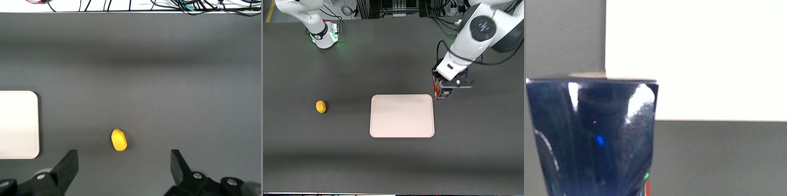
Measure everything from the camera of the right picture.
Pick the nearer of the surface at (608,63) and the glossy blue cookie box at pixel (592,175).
Closer: the glossy blue cookie box at pixel (592,175)
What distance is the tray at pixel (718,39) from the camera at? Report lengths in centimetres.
It's roughly 45.5 centimeters from the lens.
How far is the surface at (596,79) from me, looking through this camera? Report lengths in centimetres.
Roughly 7.7 centimeters from the viewpoint.
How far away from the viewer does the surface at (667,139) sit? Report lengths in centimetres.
Close to 47.6 centimeters.
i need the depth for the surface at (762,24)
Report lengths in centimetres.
It's roughly 45.7 centimeters from the lens.
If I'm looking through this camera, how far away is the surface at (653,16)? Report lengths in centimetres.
It's 42.7 centimeters away.
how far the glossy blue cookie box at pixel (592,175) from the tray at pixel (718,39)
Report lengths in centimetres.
It comes to 40.9 centimeters.
